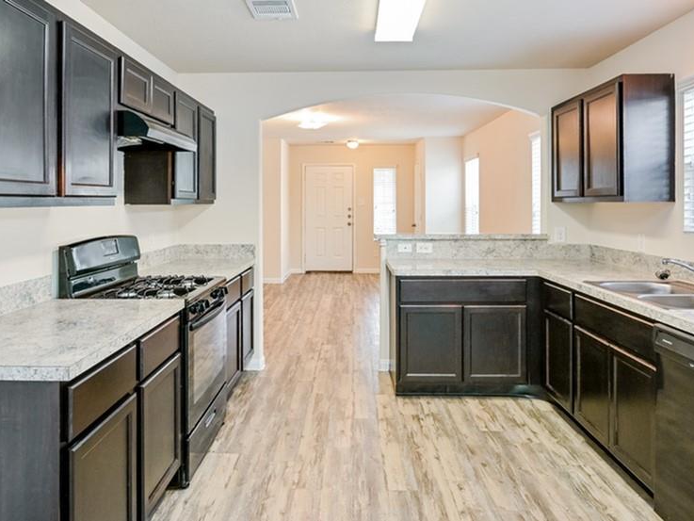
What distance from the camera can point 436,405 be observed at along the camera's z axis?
349cm

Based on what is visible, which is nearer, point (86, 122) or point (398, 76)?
point (86, 122)

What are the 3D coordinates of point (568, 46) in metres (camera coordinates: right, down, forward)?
(1.53, -1.48, 3.50)

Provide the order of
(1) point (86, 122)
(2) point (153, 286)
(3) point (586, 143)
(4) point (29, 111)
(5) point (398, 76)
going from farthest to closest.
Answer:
1. (5) point (398, 76)
2. (3) point (586, 143)
3. (2) point (153, 286)
4. (1) point (86, 122)
5. (4) point (29, 111)

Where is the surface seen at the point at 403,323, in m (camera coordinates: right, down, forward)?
(0.39, 0.44, 3.54)

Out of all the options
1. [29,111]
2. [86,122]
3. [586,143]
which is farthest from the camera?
[586,143]

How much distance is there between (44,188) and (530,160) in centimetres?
501

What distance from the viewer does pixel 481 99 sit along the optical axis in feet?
13.5

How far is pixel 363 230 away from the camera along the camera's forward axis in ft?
33.7

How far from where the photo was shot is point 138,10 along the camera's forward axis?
2.94 m

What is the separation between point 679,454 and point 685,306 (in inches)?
35.6

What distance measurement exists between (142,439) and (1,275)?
3.17 ft

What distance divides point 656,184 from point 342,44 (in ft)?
7.12

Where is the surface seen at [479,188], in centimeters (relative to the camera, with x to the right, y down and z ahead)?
(205, -111, 786)

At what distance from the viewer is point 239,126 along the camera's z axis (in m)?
4.22

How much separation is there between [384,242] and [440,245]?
1.47ft

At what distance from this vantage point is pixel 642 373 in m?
2.26

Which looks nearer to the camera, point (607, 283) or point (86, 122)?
point (86, 122)

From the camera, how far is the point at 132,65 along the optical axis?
8.58 ft

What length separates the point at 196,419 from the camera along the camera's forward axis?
2603 mm

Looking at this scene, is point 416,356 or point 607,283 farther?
point 416,356

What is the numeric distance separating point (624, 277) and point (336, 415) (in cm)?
200

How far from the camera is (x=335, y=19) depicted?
9.90 ft
